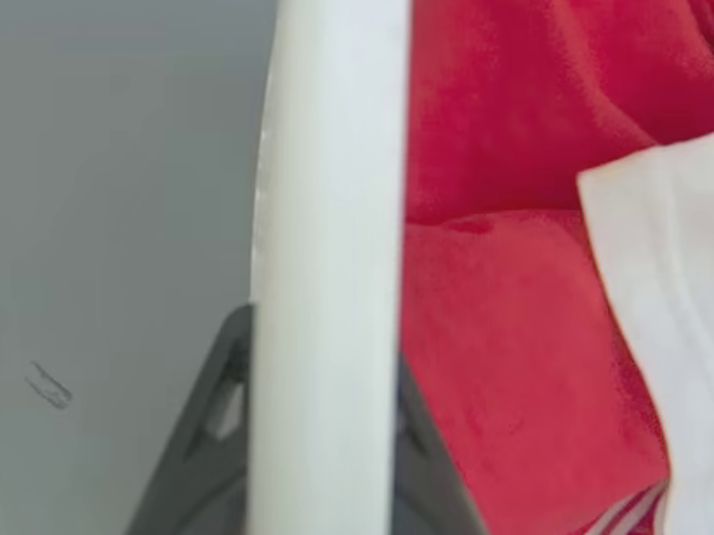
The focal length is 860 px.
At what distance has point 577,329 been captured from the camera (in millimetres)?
155

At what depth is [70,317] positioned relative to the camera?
349mm

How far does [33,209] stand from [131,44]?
0.266ft

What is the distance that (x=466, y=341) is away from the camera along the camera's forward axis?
15.0 cm

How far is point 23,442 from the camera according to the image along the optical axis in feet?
1.125

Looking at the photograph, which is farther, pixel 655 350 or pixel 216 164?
pixel 216 164

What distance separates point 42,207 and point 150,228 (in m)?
0.045

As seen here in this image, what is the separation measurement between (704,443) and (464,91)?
0.080 meters

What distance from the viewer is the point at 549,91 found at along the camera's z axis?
0.155 meters

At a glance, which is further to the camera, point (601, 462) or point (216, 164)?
point (216, 164)

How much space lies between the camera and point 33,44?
34.2 cm

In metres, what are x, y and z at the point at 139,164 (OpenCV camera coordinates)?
(-0.093, -0.044, 0.357)

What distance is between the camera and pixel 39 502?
1.133 feet

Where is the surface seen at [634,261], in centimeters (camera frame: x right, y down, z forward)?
(4.9, -0.1, 15.6)

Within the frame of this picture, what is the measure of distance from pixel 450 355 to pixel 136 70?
0.831 ft

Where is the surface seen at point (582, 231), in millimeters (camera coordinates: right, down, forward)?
(40, -6, 157)

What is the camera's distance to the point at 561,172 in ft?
0.520

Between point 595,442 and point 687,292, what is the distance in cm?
3.2

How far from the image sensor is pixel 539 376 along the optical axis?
152 mm
